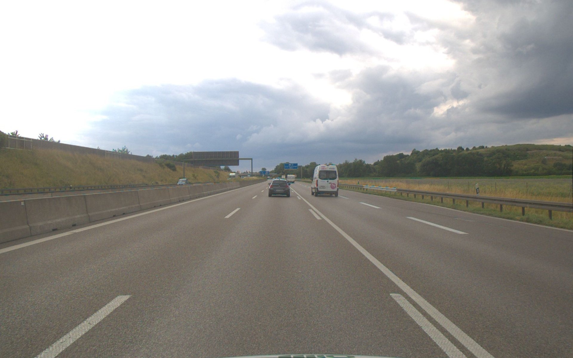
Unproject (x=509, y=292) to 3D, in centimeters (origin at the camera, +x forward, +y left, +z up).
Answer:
(693, -314, -159)

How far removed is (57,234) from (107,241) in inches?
80.6

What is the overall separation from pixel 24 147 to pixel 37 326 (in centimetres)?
7709

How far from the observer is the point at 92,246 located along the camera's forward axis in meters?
10.9

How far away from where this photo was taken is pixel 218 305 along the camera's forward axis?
606 cm

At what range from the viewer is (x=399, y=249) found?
11.1m

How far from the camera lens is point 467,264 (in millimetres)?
9110

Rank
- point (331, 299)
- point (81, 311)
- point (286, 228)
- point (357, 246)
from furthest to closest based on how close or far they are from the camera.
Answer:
point (286, 228) → point (357, 246) → point (331, 299) → point (81, 311)

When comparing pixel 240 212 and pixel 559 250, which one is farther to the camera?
pixel 240 212

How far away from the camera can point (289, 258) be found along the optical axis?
9.70m

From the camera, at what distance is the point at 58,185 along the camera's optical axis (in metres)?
67.3

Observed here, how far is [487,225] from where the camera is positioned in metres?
16.8

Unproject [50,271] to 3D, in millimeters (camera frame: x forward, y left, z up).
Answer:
(8016, 3999, -1512)

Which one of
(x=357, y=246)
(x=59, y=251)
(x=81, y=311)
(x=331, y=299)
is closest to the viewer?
(x=81, y=311)

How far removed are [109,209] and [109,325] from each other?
45.0 ft

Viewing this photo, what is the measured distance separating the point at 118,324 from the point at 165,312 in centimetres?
63

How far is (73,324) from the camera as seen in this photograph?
5196mm

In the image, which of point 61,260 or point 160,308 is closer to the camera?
point 160,308

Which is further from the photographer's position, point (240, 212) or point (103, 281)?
point (240, 212)

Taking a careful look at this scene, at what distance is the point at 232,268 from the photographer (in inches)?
333

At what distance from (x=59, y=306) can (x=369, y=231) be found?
10.6 m

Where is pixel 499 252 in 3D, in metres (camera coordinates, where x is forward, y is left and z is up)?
(10.78, -4.67, -1.62)

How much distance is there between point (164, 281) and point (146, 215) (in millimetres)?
13112
